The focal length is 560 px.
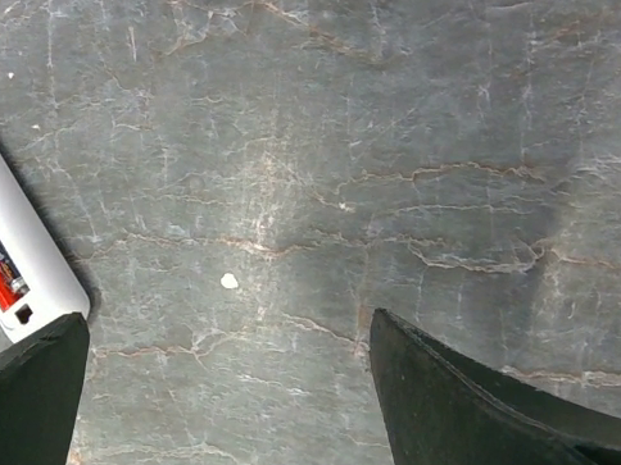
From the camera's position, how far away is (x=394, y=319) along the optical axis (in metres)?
0.137

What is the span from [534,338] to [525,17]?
101 mm

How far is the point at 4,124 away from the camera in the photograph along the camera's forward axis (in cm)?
23.9

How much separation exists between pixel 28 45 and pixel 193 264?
0.121 m

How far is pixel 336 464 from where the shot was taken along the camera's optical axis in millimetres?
218

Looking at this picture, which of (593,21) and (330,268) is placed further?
(330,268)

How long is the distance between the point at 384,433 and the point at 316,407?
27mm

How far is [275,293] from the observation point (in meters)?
0.215

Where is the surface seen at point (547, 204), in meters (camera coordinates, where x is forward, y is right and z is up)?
(0.186, 0.073, 0.009)

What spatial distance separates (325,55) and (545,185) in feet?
0.274

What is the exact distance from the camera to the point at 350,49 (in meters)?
0.195

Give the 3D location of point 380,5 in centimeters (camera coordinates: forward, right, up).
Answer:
(19.1, 2.2, 7.5)

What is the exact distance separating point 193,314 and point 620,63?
0.552 ft

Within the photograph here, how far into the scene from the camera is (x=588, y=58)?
0.178m

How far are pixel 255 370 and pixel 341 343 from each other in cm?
3.8

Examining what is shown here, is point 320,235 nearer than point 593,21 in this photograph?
No

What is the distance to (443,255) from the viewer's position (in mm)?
197

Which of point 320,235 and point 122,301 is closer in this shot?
point 320,235

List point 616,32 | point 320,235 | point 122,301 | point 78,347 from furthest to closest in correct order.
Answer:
point 122,301
point 320,235
point 616,32
point 78,347

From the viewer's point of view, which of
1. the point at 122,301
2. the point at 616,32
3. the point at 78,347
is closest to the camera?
the point at 78,347

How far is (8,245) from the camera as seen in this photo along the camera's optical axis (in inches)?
8.84

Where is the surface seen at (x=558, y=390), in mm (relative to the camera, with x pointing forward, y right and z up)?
(193, 81, -52)

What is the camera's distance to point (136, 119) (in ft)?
0.723
